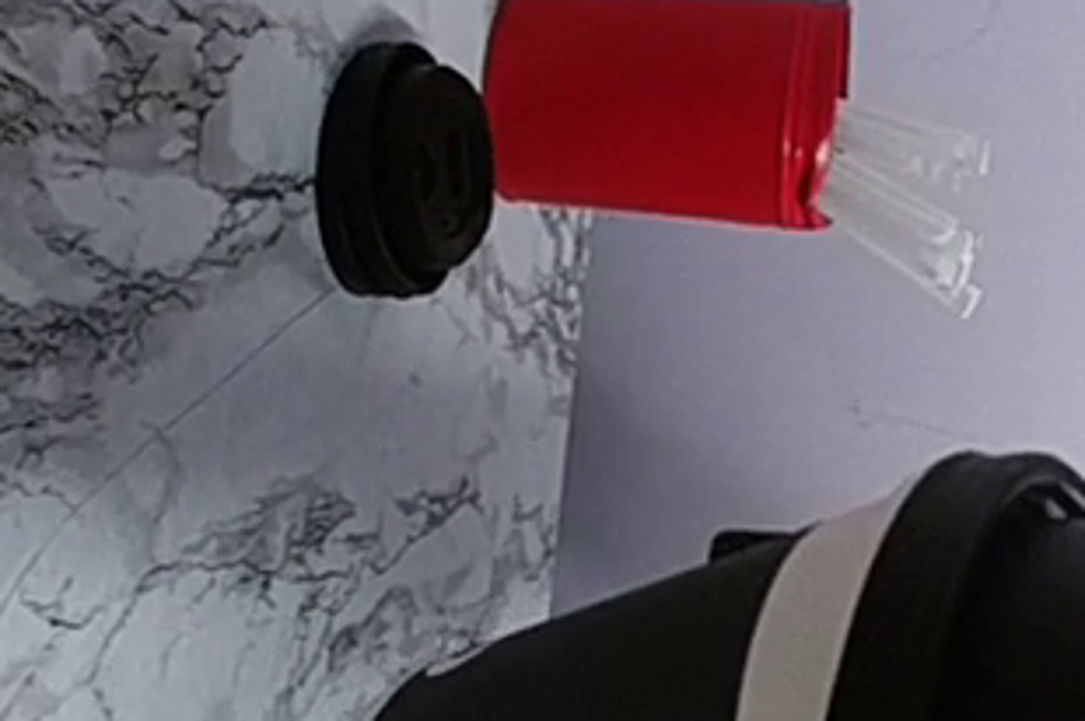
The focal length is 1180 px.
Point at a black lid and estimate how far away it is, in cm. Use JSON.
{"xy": [404, 155], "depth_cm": 37.2}
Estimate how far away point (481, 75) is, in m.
0.50
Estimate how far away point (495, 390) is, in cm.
56.7
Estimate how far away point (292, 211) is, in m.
0.35
